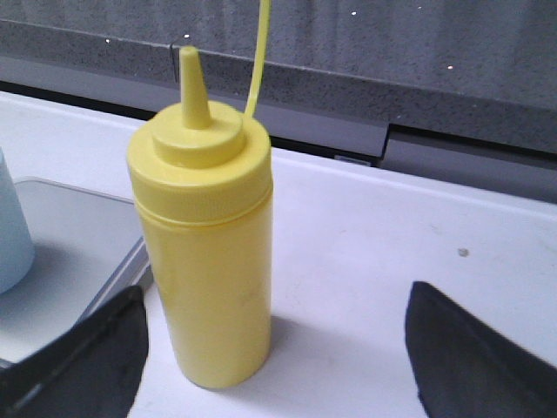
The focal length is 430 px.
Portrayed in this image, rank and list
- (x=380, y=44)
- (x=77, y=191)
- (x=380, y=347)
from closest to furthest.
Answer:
(x=380, y=347) → (x=77, y=191) → (x=380, y=44)

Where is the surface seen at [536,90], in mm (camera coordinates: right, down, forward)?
(221, -92, 367)

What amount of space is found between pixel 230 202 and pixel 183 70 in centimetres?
5.2

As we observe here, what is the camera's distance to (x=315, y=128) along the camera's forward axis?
17.39 inches

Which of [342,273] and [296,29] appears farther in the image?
[296,29]

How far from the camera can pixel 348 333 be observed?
295 mm

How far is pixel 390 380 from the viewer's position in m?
0.27

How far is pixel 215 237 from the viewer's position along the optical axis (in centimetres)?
17.6

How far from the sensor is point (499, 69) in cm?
39.8

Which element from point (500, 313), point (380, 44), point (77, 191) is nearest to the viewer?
point (500, 313)

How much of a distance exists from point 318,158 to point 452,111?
0.14 meters

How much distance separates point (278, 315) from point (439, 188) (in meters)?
0.21

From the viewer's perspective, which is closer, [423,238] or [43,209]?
[43,209]

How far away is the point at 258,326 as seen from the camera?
240mm

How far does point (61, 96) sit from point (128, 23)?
0.443ft

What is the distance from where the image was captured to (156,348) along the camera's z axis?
28.5 centimetres

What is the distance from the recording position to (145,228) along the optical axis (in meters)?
0.18

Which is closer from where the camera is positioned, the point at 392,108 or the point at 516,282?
the point at 516,282

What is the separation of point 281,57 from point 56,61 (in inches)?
10.24

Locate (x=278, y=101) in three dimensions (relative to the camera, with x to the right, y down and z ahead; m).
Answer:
(0.003, -0.096, 0.423)

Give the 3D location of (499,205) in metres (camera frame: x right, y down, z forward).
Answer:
(0.205, 0.006, 0.398)

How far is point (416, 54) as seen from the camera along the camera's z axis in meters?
0.42

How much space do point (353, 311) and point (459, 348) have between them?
0.23 metres
